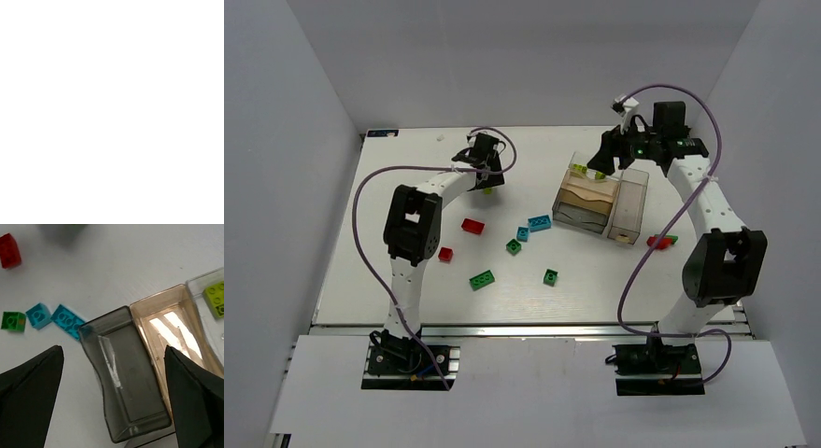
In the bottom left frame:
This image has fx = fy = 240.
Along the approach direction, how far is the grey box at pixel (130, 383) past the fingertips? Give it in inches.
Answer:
Looks like 3.2 inches.
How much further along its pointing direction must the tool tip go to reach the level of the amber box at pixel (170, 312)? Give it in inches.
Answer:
Still 6.8 inches.
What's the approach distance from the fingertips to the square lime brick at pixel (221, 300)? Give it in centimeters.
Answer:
16.5 centimeters.
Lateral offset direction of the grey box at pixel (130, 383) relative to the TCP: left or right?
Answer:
Hmm, right.
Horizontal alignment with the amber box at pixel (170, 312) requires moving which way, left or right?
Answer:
My answer: right.
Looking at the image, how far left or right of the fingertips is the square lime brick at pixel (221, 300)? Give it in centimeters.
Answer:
Maybe 14.4 centimeters to the right.
